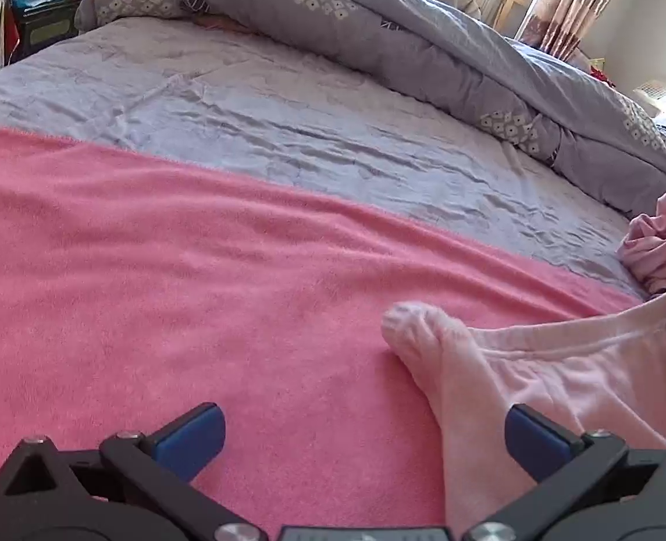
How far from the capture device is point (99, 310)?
0.177 meters

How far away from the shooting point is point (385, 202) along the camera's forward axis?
379 millimetres

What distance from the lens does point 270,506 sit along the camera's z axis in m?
0.137

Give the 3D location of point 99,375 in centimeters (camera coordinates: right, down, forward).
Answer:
(-9.4, 4.0, 15.3)

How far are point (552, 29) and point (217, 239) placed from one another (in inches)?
86.24

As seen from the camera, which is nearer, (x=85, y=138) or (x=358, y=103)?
(x=85, y=138)

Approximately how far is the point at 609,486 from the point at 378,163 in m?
0.411

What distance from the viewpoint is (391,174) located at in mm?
436

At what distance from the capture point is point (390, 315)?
219 mm

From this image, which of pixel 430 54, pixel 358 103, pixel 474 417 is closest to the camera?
pixel 474 417

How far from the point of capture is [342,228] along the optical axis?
29.9 cm

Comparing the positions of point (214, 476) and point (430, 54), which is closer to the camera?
point (214, 476)

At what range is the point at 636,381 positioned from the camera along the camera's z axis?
20.6 cm

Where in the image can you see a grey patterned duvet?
(395, 25)

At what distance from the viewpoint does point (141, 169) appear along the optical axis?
0.276 m

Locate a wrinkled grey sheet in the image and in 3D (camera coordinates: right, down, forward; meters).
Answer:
(306, 113), at (-0.033, -0.186, 0.495)

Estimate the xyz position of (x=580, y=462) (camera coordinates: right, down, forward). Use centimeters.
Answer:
(5.1, 3.9, 7.3)

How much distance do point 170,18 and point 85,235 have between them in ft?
2.253

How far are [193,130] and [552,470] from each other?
0.375m

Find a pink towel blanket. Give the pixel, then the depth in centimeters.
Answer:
(132,288), 19.5 centimeters
